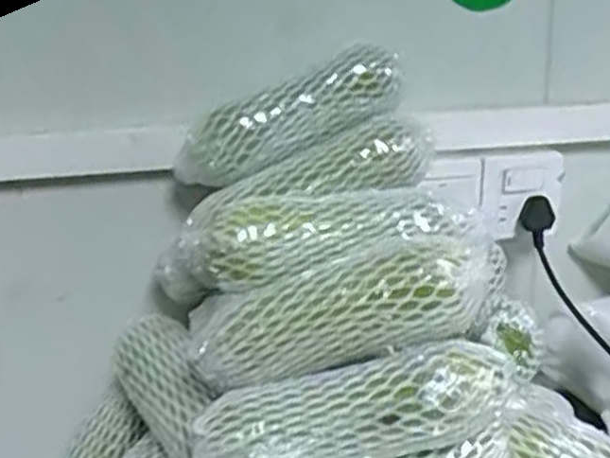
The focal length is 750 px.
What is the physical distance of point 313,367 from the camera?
527mm

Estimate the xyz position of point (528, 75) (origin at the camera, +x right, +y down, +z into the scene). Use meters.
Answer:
(0.234, -0.161, 0.783)

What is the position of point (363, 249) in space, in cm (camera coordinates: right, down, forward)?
(4.5, 1.6, 57.6)

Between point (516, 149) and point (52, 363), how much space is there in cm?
67.2

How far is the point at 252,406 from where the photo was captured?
0.516 meters

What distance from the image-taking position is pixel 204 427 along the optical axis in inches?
20.40

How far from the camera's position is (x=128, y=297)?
3.214 ft

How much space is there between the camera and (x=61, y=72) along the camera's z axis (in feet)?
2.073

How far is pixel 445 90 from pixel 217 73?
0.369 meters

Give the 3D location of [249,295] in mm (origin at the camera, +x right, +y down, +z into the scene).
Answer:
(-40, 48, 545)

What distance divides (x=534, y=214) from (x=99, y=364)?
2.102ft

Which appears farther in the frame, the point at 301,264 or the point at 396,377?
the point at 301,264

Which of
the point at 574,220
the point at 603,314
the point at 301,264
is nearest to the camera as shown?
the point at 301,264

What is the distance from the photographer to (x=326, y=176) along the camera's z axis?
25.27 inches

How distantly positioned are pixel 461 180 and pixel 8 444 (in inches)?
30.76

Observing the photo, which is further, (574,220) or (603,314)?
(574,220)

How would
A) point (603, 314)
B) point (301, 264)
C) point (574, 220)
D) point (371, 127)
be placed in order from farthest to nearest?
point (574, 220), point (603, 314), point (371, 127), point (301, 264)

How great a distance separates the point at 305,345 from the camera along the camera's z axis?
52.1 cm

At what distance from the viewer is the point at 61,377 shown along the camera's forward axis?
105.8 cm

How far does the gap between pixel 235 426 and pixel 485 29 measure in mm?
488

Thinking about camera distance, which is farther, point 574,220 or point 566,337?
point 574,220

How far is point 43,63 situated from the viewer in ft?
1.879

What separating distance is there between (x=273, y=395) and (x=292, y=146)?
23.8 centimetres
